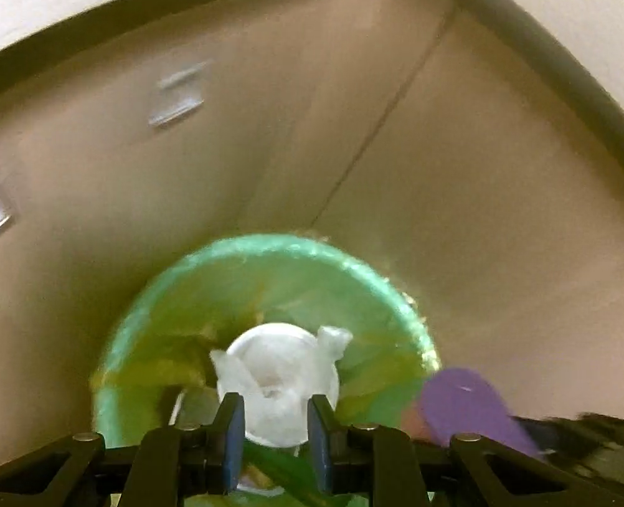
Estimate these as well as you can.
The camera is separated from point (596,357) by 0.326 m.
The z-distance from the camera to point (496,233) is 0.338 m.
The Euclidean distance from point (375,436) to point (596,357) measures 0.322 m.
A string stretched from point (266,251) to point (496,233) would measure 0.215 m.
The z-distance from the camera to point (375,436) is 0.097 m.
Looking through the camera, point (266,251) is about 0.446 m away.
Looking at point (85,458) and point (118,208), what sits nearer the lens is point (85,458).
